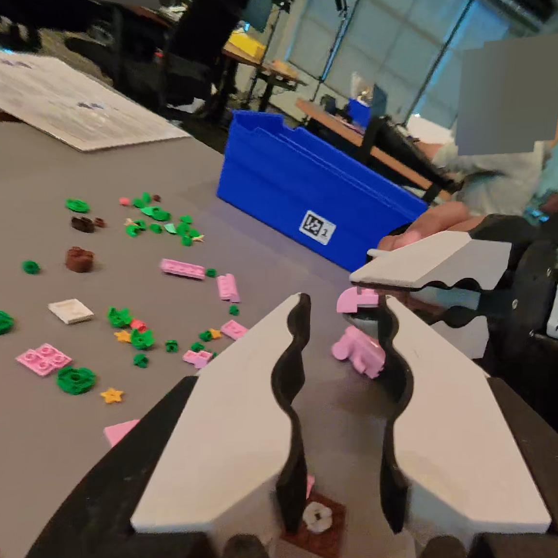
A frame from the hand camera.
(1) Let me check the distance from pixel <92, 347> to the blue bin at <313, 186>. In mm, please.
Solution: They're about 329 mm apart.
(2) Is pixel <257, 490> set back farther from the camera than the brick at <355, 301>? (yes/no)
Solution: no
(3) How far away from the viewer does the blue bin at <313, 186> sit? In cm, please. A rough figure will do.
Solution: 50 cm from the camera.
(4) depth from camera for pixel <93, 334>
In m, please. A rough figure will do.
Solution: About 0.26 m from the camera.
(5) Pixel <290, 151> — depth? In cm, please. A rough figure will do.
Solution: 49 cm, roughly.
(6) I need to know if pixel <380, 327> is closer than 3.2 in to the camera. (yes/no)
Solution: no
